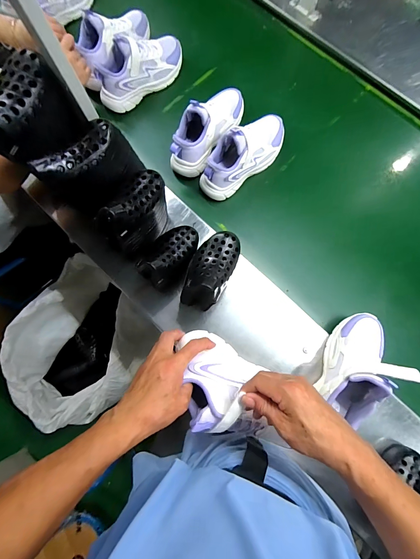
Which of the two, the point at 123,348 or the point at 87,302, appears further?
the point at 87,302

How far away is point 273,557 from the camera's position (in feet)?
0.73

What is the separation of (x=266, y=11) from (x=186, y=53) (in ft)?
0.80

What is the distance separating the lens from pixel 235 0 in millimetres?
767

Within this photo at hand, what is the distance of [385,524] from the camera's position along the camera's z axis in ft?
0.90

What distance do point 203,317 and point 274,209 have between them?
0.31m

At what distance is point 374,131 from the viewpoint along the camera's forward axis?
662mm

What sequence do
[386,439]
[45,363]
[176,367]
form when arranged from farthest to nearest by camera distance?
1. [45,363]
2. [386,439]
3. [176,367]

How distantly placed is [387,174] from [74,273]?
40.64 inches

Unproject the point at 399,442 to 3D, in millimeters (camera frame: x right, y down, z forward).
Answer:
(363, 312, 528)

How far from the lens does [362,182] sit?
0.65 metres

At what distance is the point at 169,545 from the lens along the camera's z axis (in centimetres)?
24.6

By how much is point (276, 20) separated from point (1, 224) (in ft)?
3.17

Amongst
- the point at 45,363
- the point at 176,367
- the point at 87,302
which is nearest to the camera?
the point at 176,367

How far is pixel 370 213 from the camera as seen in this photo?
0.64 meters

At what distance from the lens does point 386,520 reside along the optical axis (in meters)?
0.27

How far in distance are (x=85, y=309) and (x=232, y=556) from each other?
1022 mm

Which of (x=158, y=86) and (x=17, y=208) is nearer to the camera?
(x=158, y=86)

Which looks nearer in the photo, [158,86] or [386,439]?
[386,439]

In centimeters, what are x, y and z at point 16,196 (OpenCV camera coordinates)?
(-57.3, -24.7, 81.6)

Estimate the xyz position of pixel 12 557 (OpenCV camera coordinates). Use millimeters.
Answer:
(-173, 244, 242)

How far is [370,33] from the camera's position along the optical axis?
711 mm

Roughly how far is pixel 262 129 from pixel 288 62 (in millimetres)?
285
